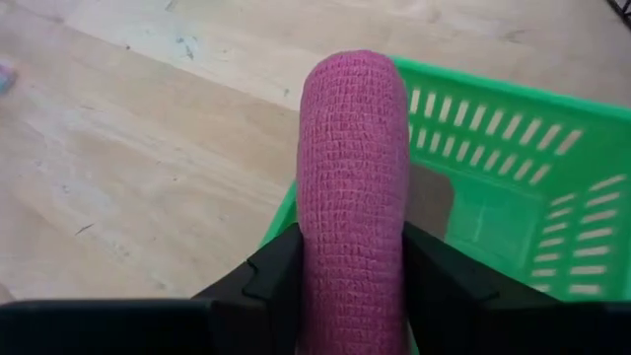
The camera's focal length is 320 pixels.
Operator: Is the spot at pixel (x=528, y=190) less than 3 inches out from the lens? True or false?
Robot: false
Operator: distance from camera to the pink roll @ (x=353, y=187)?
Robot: 3.4 inches
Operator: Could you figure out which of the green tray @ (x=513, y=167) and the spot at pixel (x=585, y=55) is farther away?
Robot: the spot at pixel (x=585, y=55)
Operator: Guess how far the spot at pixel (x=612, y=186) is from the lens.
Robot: 4.9 inches
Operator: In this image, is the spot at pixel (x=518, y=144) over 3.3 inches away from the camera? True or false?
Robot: true
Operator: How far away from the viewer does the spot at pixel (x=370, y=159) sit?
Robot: 3.5 inches
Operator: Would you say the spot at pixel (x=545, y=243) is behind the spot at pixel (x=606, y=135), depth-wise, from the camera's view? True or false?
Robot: true
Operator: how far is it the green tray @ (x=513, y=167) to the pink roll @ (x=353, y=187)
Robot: 4.2 inches
